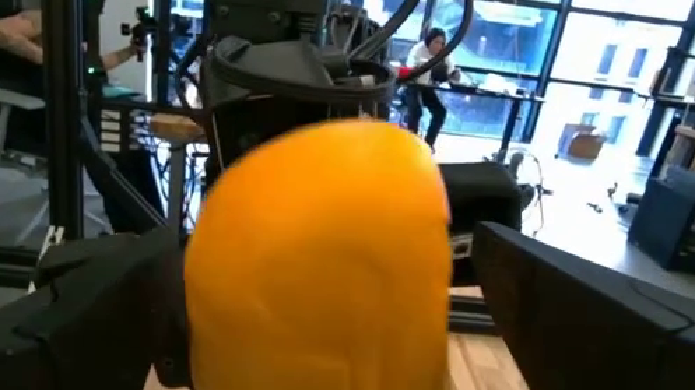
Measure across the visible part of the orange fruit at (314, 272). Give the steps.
True span ≈ 4.6 cm
Opposite edges: (185, 272), (450, 272)
Span in pixels = 450 - 185 = 265 px
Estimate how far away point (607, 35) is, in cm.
382.2
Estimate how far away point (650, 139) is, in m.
3.712
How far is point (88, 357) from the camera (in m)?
0.069
